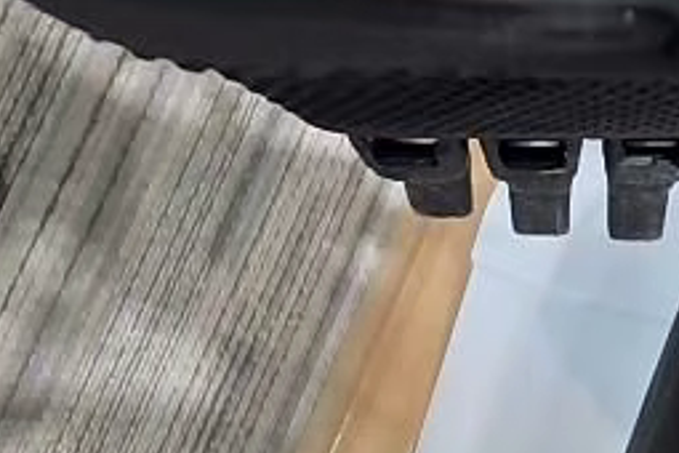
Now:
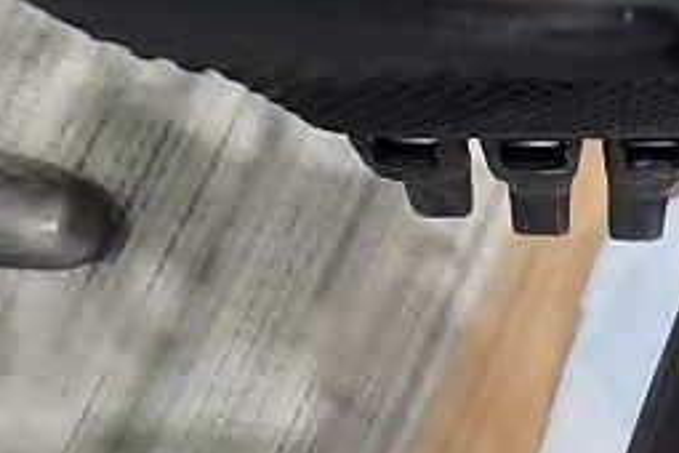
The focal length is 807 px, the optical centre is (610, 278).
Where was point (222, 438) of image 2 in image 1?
[116, 399]
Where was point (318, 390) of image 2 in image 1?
[216, 347]
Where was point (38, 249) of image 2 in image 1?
out of view
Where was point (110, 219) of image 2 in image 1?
out of view
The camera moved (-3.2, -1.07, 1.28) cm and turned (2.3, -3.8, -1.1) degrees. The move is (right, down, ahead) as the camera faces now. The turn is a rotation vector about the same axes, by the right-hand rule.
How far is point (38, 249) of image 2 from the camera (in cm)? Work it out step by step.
In image 1: out of view, so can't triangulate
Estimated depth ≈ 45.8 cm
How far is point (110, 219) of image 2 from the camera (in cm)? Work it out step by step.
In image 1: out of view, so can't triangulate
Estimated depth ≈ 48.3 cm
